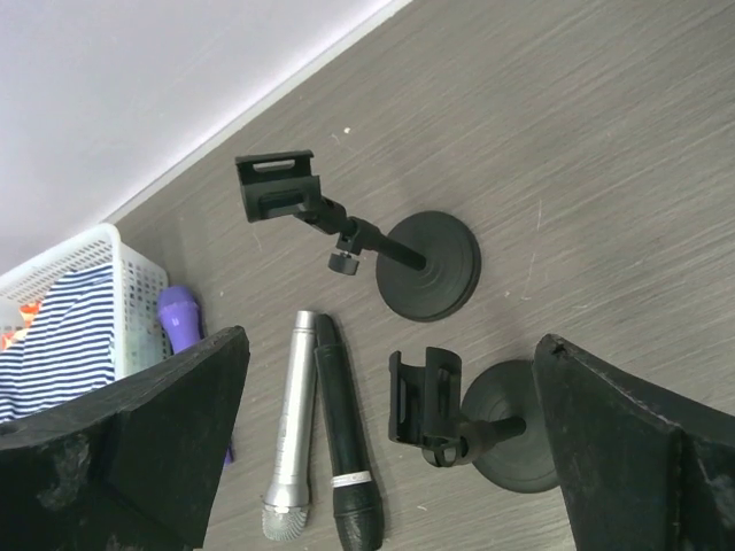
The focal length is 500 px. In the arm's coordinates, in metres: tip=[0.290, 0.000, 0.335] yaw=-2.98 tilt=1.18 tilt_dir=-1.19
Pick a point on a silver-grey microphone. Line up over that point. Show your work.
Silver-grey microphone: pixel (287, 494)
Going straight down, the gripper lands at: (570, 384)
Offset right in the picture ≈ -0.274 m
Offset up in the picture ≈ -0.103 m
Picture right, in the arm's axes = (cos(yaw), sin(yaw)) = (cos(-2.98), sin(-2.98)) = (-0.987, -0.161)
Picture up, in the arm's axes = (-sin(yaw), cos(yaw)) = (0.161, -0.987)
Move = offset right × picture right + offset up × picture up = -0.274 × (-0.987, -0.161) + (-0.103) × (0.161, -0.987) = (0.254, 0.146) m
Goal = tip + move = (0.290, 0.000) + (0.254, 0.146) = (0.544, 0.146) m
Length of the move = √(0.254² + 0.146²) = 0.293 m
Lined up before the move (within 0.02 m)? 0.293 ≥ 0.02, so no
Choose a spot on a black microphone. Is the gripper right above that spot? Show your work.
Black microphone: pixel (358, 511)
Going straight down, the gripper lands at: (570, 384)
Offset right in the picture ≈ -0.189 m
Offset up in the picture ≈ -0.112 m
Picture right, in the arm's axes = (cos(yaw), sin(yaw)) = (cos(-2.98), sin(-2.98)) = (-0.987, -0.161)
Picture up, in the arm's axes = (-sin(yaw), cos(yaw)) = (0.161, -0.987)
Move = offset right × picture right + offset up × picture up = -0.189 × (-0.987, -0.161) + (-0.112) × (0.161, -0.987) = (0.169, 0.141) m
Goal = tip + move = (0.290, 0.000) + (0.169, 0.141) = (0.459, 0.141) m
Length of the move = √(0.169² + 0.141²) = 0.220 m
Lined up (within 0.02 m)? 0.220 ≥ 0.02, so no
